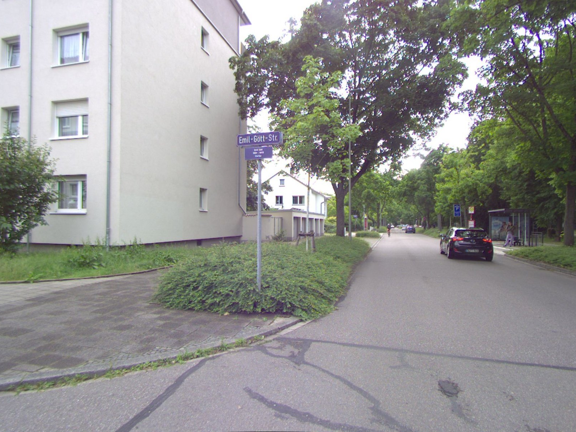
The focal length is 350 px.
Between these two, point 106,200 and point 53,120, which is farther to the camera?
point 53,120

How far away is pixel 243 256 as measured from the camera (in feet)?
23.9

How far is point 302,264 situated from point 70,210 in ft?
34.2

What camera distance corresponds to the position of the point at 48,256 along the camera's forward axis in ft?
31.3

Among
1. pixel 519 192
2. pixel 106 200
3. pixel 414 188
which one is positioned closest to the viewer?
pixel 106 200

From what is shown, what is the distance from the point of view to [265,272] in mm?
6457

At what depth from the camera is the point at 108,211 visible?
1262cm

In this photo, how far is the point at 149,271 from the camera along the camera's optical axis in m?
9.93

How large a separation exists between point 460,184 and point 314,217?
14.9 m

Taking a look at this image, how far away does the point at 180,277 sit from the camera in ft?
21.2

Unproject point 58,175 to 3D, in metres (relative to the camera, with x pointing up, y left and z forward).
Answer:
(1.53, 8.97, 13.47)

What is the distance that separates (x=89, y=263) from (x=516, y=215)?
28.9m

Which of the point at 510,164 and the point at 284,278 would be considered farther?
the point at 510,164

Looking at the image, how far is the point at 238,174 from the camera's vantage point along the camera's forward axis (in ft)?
78.1

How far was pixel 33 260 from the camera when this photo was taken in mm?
8780

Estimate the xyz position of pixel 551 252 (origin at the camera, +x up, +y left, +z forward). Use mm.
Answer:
(-1419, -10599, 14813)

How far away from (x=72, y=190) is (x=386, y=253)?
14.6 meters

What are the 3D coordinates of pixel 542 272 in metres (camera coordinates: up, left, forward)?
(-1.79, -8.27, 11.96)

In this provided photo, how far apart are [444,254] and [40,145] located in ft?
60.2

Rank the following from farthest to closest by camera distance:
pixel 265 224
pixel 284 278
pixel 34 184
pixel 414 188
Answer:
1. pixel 414 188
2. pixel 265 224
3. pixel 34 184
4. pixel 284 278

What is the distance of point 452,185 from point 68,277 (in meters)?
34.9

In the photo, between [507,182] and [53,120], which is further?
[507,182]

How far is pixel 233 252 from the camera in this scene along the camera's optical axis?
6.79 meters
